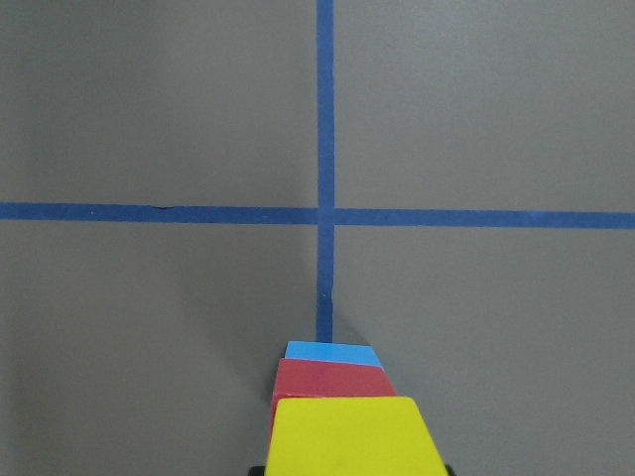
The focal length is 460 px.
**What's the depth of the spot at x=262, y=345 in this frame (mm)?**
275

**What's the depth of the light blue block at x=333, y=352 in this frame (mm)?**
253

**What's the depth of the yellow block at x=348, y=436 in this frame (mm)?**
149

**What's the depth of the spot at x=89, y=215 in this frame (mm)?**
272

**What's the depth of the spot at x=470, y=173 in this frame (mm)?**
276

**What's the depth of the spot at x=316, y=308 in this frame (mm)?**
275

